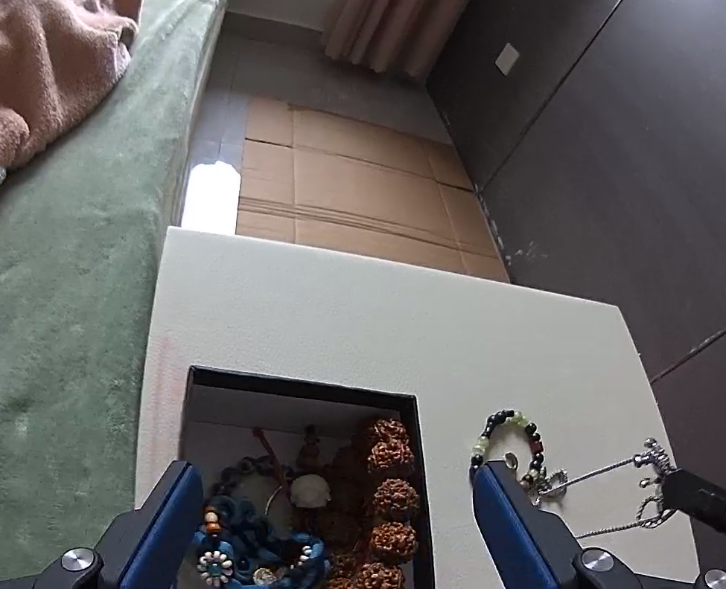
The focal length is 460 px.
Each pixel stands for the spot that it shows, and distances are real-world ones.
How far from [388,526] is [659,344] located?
761 mm

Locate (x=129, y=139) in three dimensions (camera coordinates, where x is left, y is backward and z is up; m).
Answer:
(0.185, -0.323, 0.131)

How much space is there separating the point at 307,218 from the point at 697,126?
2.741 ft

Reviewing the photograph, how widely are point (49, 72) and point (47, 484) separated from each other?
311 millimetres

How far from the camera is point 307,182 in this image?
106.7cm

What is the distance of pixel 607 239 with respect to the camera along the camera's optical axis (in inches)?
33.65

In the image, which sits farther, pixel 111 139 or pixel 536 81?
pixel 536 81

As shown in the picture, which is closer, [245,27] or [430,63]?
[245,27]

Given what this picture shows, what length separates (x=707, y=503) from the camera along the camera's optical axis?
0.487 ft

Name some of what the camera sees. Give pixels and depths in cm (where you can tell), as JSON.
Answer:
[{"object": "blue bracelet", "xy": [250, 562]}, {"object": "green bed", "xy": [49, 291], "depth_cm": 22.1}, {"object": "black jewelry box", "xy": [425, 499]}, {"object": "dark wall", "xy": [667, 127], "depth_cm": 71.4}]

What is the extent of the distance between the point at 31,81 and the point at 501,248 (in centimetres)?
112.1

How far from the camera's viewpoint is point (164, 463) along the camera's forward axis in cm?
19.4

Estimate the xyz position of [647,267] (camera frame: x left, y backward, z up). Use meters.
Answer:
(-0.541, -0.753, 0.066)

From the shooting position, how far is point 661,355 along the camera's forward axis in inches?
27.41

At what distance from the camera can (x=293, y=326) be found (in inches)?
10.81

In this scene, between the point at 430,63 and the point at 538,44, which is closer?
the point at 538,44

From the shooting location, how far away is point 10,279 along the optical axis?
0.212 m

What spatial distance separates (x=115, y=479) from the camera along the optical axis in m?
0.183
